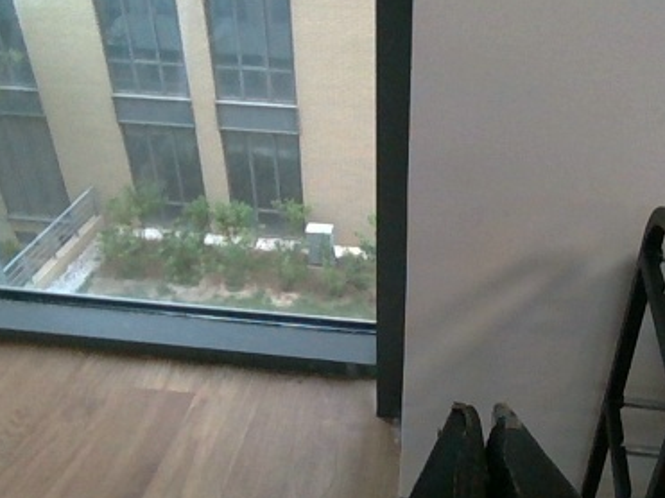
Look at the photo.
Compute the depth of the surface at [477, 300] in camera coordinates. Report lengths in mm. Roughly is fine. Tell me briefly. Its depth is about 603 millimeters.
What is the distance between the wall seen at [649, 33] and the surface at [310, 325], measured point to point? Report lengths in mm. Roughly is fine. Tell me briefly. approx 802 millimeters
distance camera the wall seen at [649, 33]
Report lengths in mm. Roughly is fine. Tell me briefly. Its depth is about 462 millimeters.
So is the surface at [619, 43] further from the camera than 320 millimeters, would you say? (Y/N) Y
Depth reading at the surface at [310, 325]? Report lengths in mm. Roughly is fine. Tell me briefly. 1176 millimeters.
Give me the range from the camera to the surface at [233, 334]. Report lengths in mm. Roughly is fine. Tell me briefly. About 1172 millimeters.
